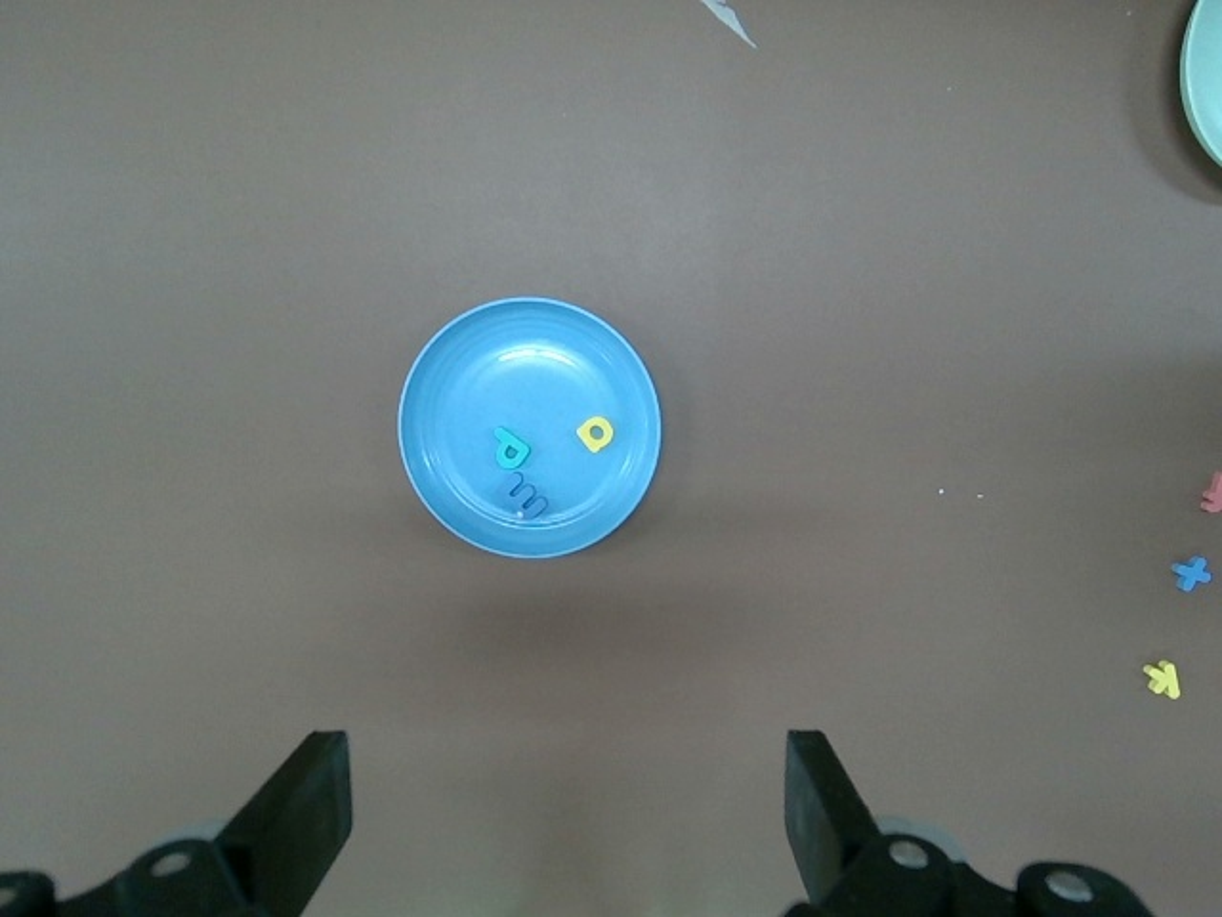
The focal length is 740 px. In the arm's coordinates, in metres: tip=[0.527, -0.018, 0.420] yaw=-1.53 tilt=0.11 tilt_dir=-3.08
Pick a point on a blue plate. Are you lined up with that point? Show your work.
Blue plate: pixel (527, 409)
Where the gripper would land: (601, 441)
Offset right in the picture ≈ -0.056 m
Offset up in the picture ≈ 0.025 m
Picture right, in the arm's axes = (cos(yaw), sin(yaw)) = (cos(-1.53), sin(-1.53)) = (0.041, -0.999)
Picture up, in the arm's axes = (-sin(yaw), cos(yaw)) = (0.999, 0.041)
Move = offset right × picture right + offset up × picture up = -0.056 × (0.041, -0.999) + 0.025 × (0.999, 0.041) = (0.023, 0.057) m
Target = tip + move = (0.527, -0.018) + (0.023, 0.057) = (0.550, 0.039) m
Distance to move = √(0.023² + 0.057²) = 0.061 m
Lined up (within 0.02 m)? 0.061 ≥ 0.02, so no
